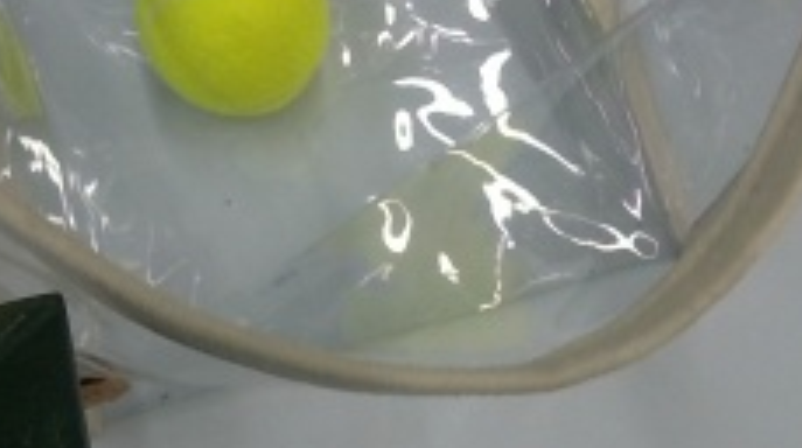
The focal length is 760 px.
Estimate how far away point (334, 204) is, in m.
0.299
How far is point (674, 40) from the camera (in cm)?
31.3
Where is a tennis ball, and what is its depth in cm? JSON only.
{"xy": [229, 1], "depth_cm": 24.6}
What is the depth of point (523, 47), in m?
0.310
